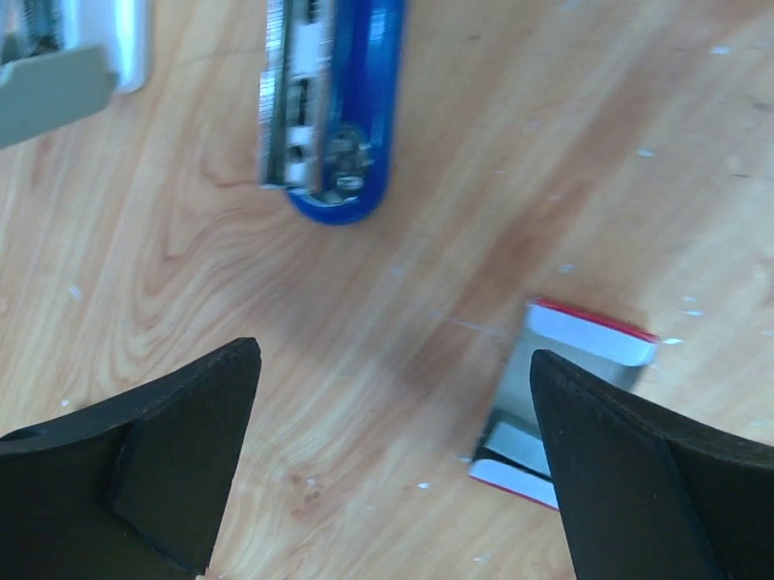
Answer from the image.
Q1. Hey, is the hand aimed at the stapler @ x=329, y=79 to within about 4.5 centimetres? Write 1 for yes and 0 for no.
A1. 0

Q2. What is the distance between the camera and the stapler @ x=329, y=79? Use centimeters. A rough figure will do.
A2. 13 centimetres.

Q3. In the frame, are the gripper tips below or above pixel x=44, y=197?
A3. Below.

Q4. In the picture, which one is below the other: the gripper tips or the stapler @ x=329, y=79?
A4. The gripper tips.

